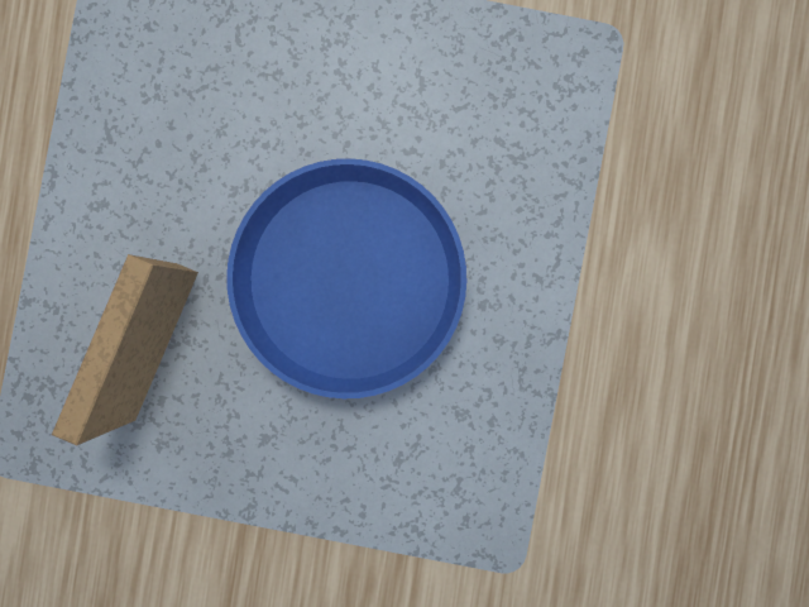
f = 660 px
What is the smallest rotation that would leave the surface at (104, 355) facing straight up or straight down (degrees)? 1
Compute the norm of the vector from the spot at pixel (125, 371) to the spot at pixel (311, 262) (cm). 10.2
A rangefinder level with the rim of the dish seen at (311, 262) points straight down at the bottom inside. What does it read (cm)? 1.9
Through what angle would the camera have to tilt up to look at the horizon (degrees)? 90
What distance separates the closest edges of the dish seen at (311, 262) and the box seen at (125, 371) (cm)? 2.0
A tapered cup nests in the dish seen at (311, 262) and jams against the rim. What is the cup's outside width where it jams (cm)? 11.1
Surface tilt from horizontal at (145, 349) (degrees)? 90
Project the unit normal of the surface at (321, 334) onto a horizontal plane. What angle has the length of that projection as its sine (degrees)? 0
